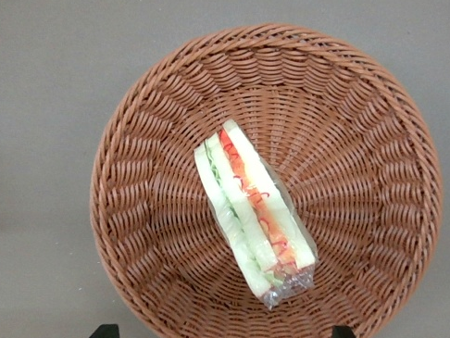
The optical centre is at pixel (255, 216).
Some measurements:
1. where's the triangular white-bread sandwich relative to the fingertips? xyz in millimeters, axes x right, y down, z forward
(25, -30, 71)
